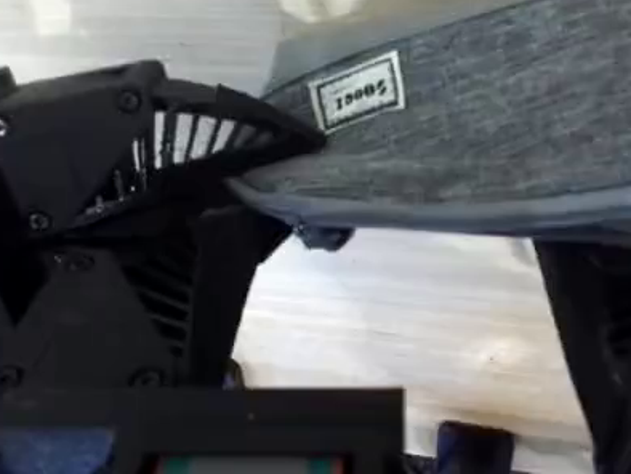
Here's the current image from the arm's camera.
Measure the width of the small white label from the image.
0.019 metres
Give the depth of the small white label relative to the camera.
0.205 metres
